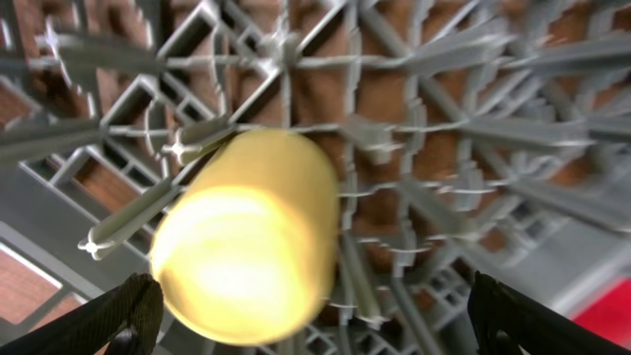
Question: From the camera's perspective, is 'to the right of the pegs at (133, 219)' a wrong description of where the yellow cup at (246, 237) is? Return JSON.
Answer: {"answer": "no"}

Question: One person says the yellow cup at (246, 237) is left of the pegs at (133, 219) in the camera view; another says right. Which word did the mistaken person use: right or left? Return JSON.
Answer: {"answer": "left"}

Question: Which side should I shove the grey rack at (445, 128) from, right or left, so it slides out of the frame across the more distant side edge? Return JSON.
Answer: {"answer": "right"}

Question: Making a collage where they overlap and the real depth order is kept, which of the yellow cup at (246, 237) or the pegs at (133, 219) goes in front? Return JSON.
Answer: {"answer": "the yellow cup"}

Question: If a sonar at the camera pinged, whose echo would come back last, the yellow cup at (246, 237) or the pegs at (133, 219)? Return JSON.
Answer: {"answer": "the pegs"}

